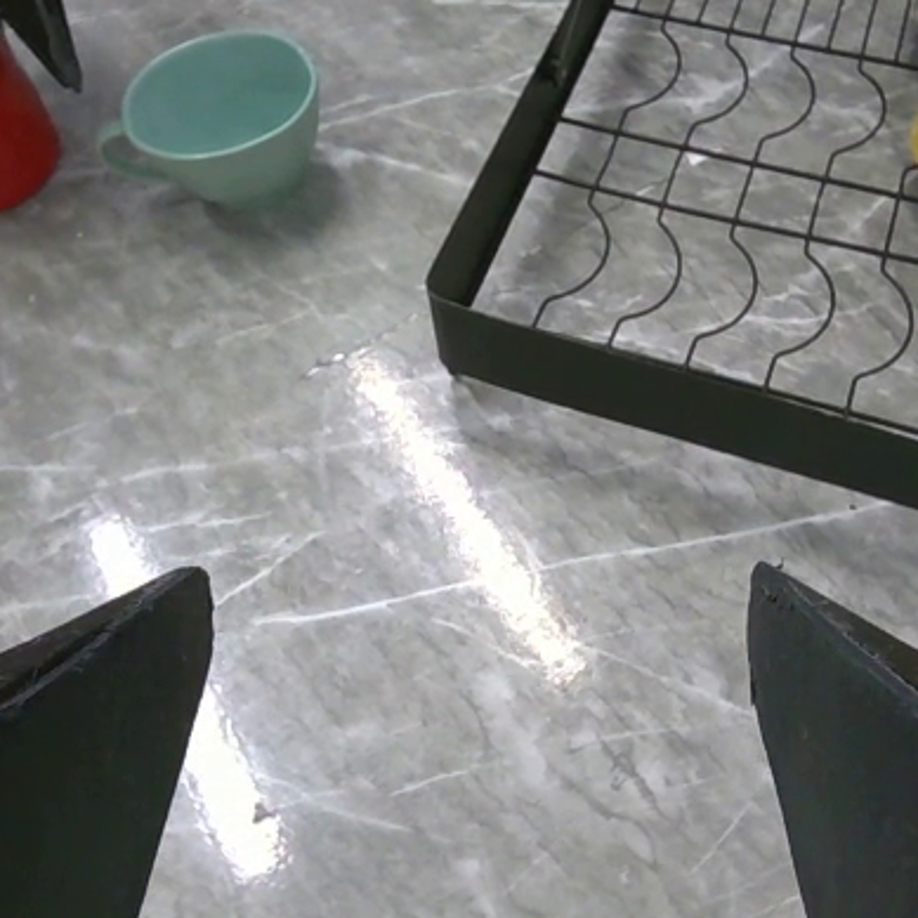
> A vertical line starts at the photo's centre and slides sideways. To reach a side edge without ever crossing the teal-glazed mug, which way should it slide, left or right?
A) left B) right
B
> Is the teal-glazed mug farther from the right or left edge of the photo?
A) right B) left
A
